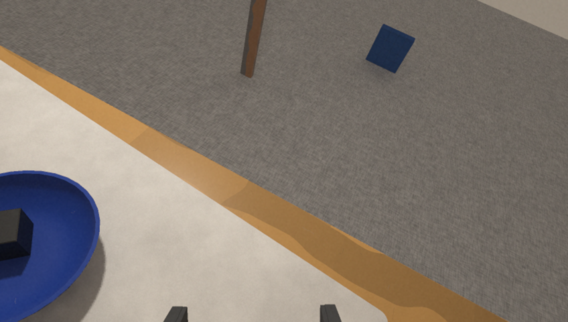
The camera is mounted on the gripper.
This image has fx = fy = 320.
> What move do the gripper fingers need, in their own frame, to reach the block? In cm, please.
17 cm to the left; 1 cm up; 8 cm forward
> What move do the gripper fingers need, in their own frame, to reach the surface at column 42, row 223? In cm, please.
18 cm to the left; 1 cm up; 12 cm forward
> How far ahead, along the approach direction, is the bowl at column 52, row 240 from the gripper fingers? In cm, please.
11 cm
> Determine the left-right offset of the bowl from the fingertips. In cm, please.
17 cm to the left
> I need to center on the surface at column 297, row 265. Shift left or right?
right
